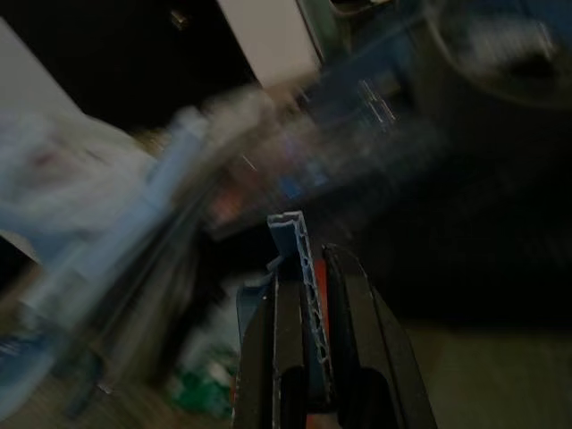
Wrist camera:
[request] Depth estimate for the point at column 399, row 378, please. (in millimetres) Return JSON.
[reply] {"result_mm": 67}
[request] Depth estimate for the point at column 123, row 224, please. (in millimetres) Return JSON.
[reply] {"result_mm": 215}
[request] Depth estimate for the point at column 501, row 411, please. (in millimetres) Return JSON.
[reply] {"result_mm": 129}
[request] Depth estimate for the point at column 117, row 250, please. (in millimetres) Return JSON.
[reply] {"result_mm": 221}
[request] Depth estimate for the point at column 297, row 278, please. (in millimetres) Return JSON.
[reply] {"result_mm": 91}
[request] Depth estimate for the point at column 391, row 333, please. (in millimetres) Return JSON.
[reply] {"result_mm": 74}
